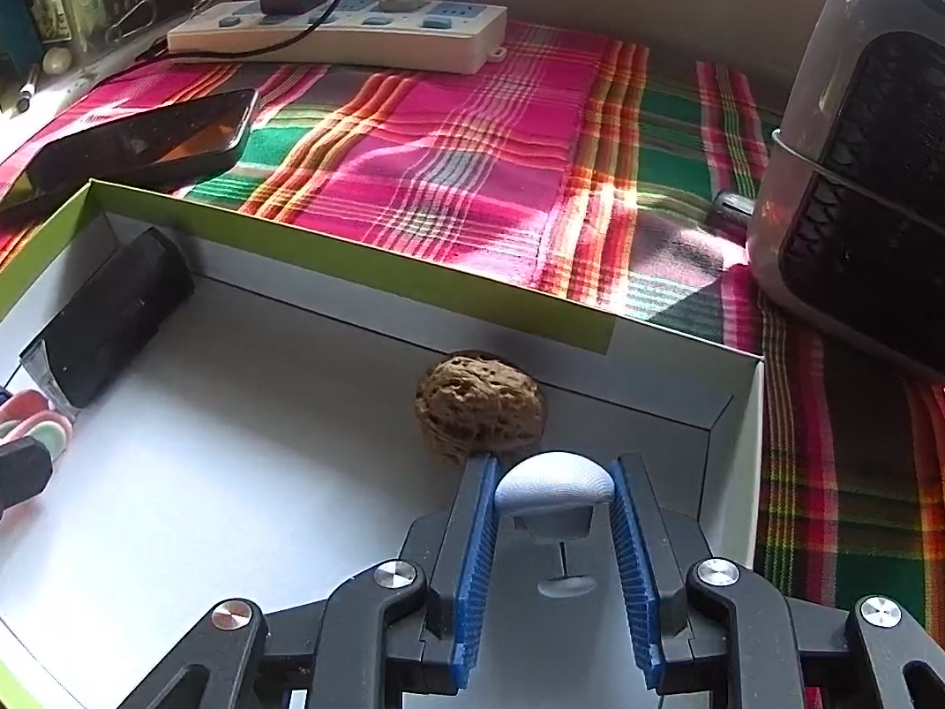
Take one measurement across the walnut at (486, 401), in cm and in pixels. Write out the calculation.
Real span ≈ 3.0 cm
Opposite edges: (416, 417), (539, 390)
Span in pixels = √((539 − 416)² + (417 − 390)²) = 126 px
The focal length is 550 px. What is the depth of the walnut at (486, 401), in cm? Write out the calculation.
Distance = focal length × real span / span in pixels = 550 × 3.0 / 126 = 13.1 cm
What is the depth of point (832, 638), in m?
0.065
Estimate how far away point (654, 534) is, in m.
0.088
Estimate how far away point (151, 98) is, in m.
0.263
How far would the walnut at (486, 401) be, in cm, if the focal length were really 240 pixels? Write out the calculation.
Distance = focal length × real span / span in pixels = 240 × 3.0 / 126 = 5.7 cm
